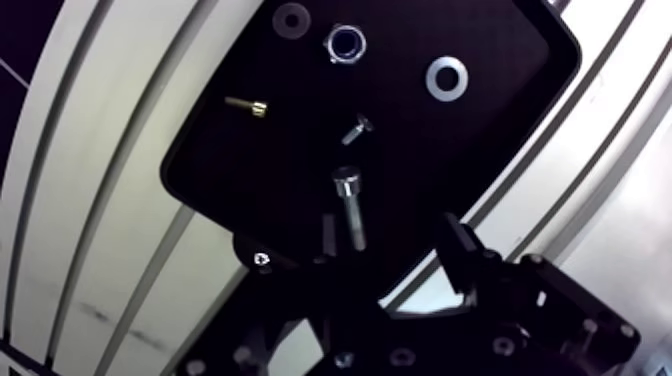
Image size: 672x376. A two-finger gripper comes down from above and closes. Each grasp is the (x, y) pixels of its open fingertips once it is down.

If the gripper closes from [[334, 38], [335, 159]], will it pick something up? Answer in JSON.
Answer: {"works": false, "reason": "finger_hits_object"}

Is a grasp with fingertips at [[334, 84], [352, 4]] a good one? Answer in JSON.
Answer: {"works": true}

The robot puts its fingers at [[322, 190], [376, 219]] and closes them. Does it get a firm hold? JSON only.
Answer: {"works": false, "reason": "slips"}

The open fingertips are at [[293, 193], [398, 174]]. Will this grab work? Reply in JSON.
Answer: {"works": true}

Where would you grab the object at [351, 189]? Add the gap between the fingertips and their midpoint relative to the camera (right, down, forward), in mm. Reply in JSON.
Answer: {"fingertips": [[317, 210], [382, 200]], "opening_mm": 35, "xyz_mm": [15, 7, 208]}

